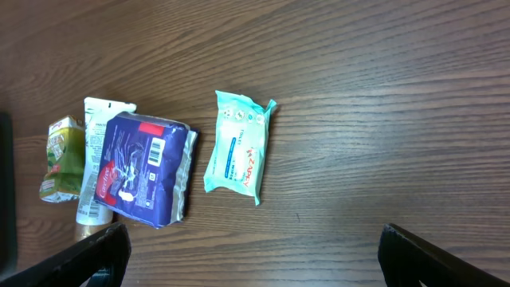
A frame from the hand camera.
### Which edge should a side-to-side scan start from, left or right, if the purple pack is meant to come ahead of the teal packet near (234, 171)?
left

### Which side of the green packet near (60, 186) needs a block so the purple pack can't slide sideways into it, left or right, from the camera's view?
right

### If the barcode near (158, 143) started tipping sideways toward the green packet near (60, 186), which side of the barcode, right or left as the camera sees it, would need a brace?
left

